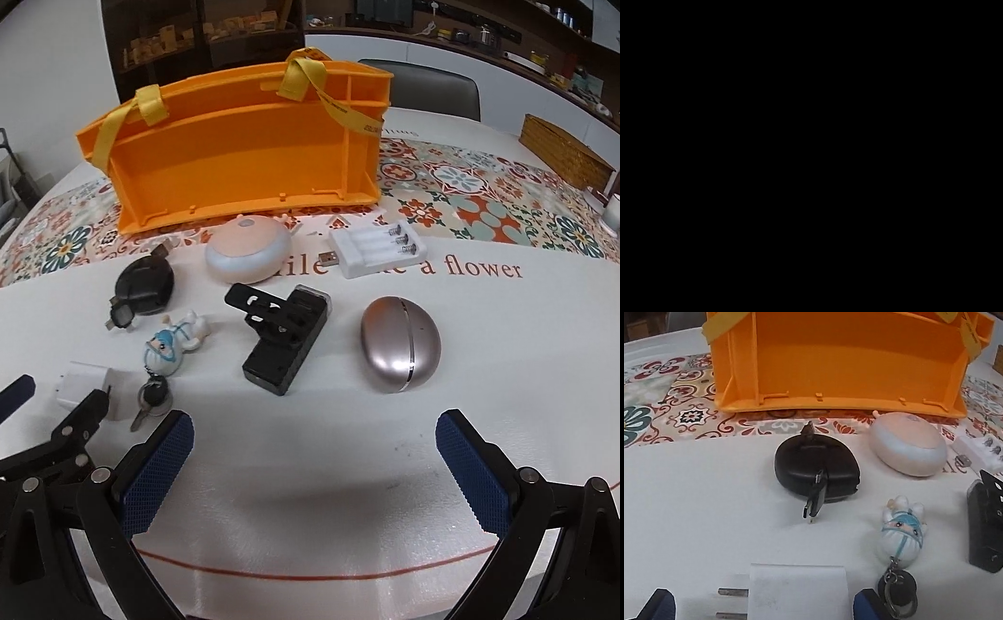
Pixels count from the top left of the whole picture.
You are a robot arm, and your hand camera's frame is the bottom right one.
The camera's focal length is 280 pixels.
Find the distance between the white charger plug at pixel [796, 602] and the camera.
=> 10.7 cm
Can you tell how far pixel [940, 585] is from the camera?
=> 14.4 cm
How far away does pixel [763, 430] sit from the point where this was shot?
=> 24.6 cm
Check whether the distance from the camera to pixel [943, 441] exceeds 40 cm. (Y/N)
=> N
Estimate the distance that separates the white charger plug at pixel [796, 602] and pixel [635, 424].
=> 25.5 cm
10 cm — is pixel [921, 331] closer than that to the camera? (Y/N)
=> N
